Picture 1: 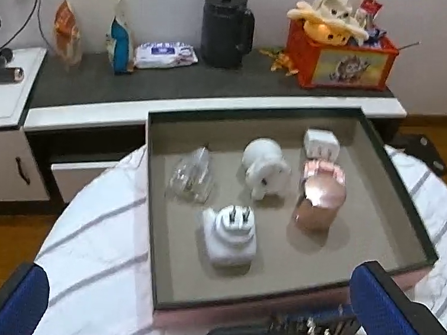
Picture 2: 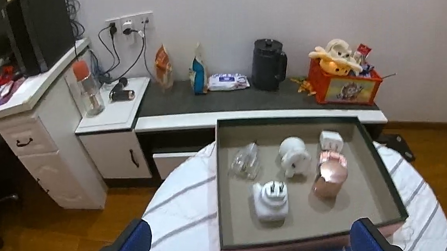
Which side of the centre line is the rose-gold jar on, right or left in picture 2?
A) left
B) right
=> B)
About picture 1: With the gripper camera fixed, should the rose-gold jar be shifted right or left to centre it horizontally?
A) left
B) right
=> A)
